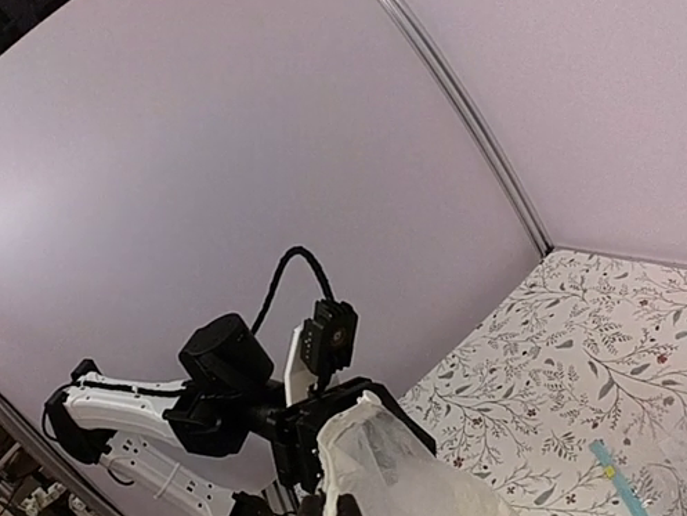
Between the spot at pixel (x=358, y=141) and the spot at pixel (x=133, y=127), the one that comes first in depth is the spot at pixel (x=133, y=127).
Looking through the camera, the spot at pixel (x=304, y=75) is about 791 millimeters away.
Between the spot at pixel (x=492, y=91) and the spot at pixel (x=622, y=4), the lens is nearest to the spot at pixel (x=622, y=4).
The spot at pixel (x=295, y=428) lies at roughly 330 millimeters from the camera.
The depth of the spot at pixel (x=136, y=404) is 469 millimeters.
